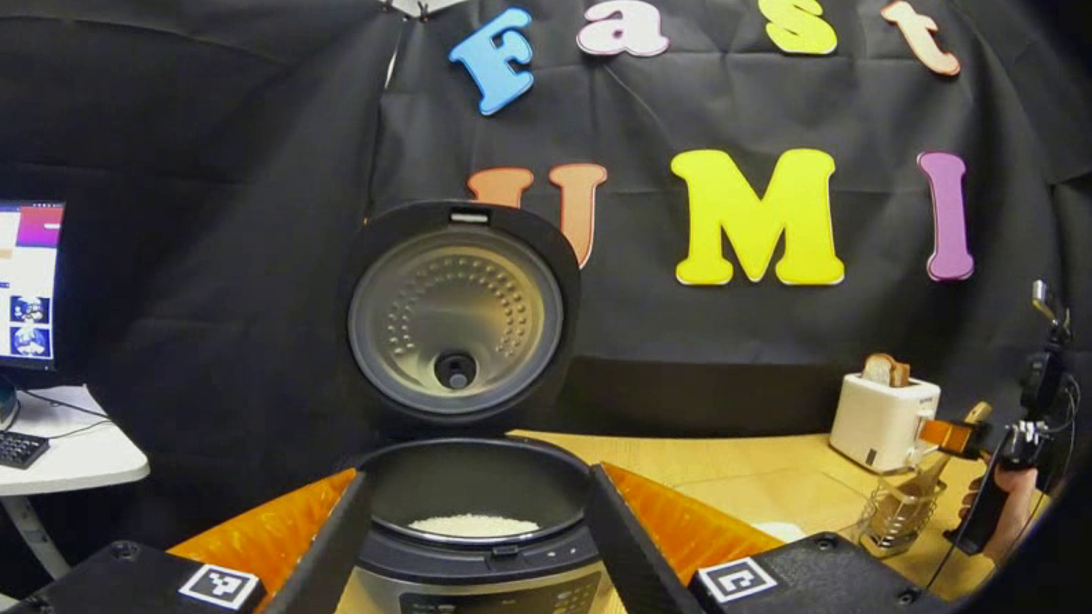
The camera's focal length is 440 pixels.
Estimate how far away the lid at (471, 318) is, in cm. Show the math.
True size ≈ 19.4 cm
Edge pixels: (342, 318), (574, 318)
Apparent size = 574 − 342 = 232 px
Distance = focal length × true size ÷ apparent size = 440 × 19.4 ÷ 232 = 36.8 cm
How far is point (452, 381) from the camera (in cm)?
37.1
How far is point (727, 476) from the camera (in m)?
0.53
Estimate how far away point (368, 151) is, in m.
1.07
